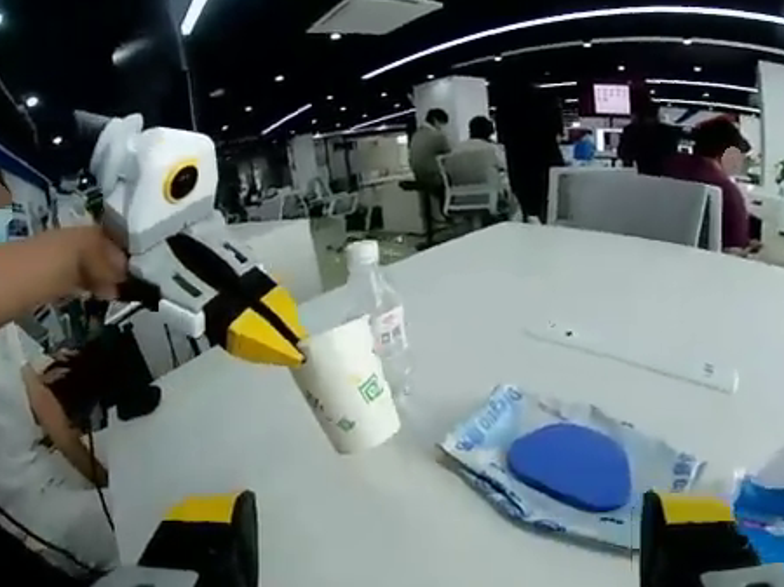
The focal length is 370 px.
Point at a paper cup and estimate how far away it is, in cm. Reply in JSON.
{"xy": [342, 382], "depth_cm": 21.7}
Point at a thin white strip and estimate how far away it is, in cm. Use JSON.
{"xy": [709, 103], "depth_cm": 353.9}
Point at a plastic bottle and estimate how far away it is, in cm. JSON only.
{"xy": [377, 298], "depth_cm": 35.3}
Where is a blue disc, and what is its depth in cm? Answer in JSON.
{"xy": [574, 464], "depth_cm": 27.9}
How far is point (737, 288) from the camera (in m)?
0.55
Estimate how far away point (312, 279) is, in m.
2.21
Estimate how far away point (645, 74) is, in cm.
370.0
